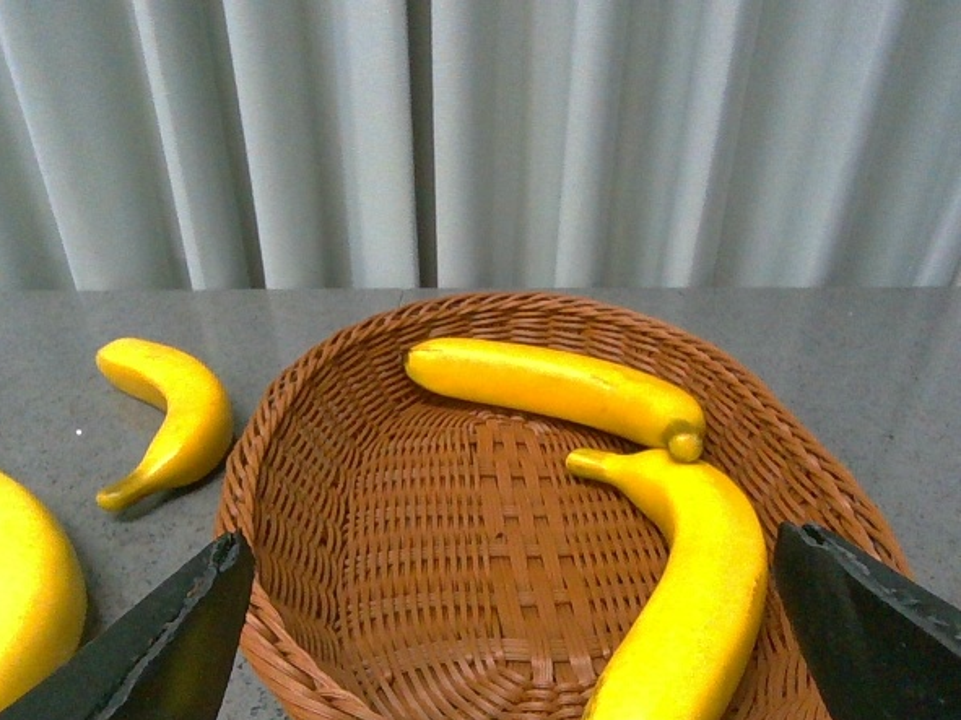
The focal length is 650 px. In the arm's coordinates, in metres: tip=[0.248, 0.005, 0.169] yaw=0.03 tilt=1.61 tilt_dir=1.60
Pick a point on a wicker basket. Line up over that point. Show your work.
Wicker basket: at (449, 589)
Going straight down, the gripper lands: below the image
Offset right in the image ≈ -0.010 m
Offset up in the image ≈ 0.135 m
Image right, in the arm's axes = (cos(yaw), sin(yaw)) = (cos(0.03), sin(0.03)) = (1.000, 0.030)
Image up, in the arm's axes = (-sin(yaw), cos(yaw)) = (-0.030, 1.000)
Move = offset right × image right + offset up × image up = -0.010 × (1.000, 0.030) + 0.135 × (-0.030, 1.000) = (-0.014, 0.135) m
New position = tip + move = (0.248, 0.005) + (-0.014, 0.135) = (0.234, 0.140) m
Length of the move = √((-0.014)² + 0.135²) = 0.136 m
Lined up to begin with (within 0.02 m)? 0.136 ≥ 0.02, so no
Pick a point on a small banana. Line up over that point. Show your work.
Small banana: at (608, 397)
Going straight down, the gripper lands: below the image
Offset right in the image ≈ 0.079 m
Offset up in the image ≈ 0.237 m
Image right, in the arm's axes = (cos(yaw), sin(yaw)) = (cos(0.03), sin(0.03)) = (1.000, 0.030)
Image up, in the arm's axes = (-sin(yaw), cos(yaw)) = (-0.030, 1.000)
Move = offset right × image right + offset up × image up = 0.079 × (1.000, 0.030) + 0.237 × (-0.030, 1.000) = (0.072, 0.239) m
New position = tip + move = (0.248, 0.005) + (0.072, 0.239) = (0.320, 0.244) m
Length of the move = √(0.072² + 0.239²) = 0.250 m
Lined up to begin with (within 0.02 m)? 0.250 ≥ 0.02, so no
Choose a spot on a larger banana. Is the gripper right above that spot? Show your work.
Larger banana: at (20, 629)
Going straight down, the gripper lands: below the image
Offset right in the image ≈ -0.164 m
Offset up in the image ≈ 0.087 m
Image right, in the arm's axes = (cos(yaw), sin(yaw)) = (cos(0.03), sin(0.03)) = (1.000, 0.030)
Image up, in the arm's axes = (-sin(yaw), cos(yaw)) = (-0.030, 1.000)
Move = offset right × image right + offset up × image up = -0.164 × (1.000, 0.030) + 0.087 × (-0.030, 1.000) = (-0.167, 0.082) m
New position = tip + move = (0.248, 0.005) + (-0.167, 0.082) = (0.081, 0.087) m
Length of the move = √((-0.167)² + 0.082²) = 0.186 m
Lined up (within 0.02 m)? 0.186 ≥ 0.02, so no
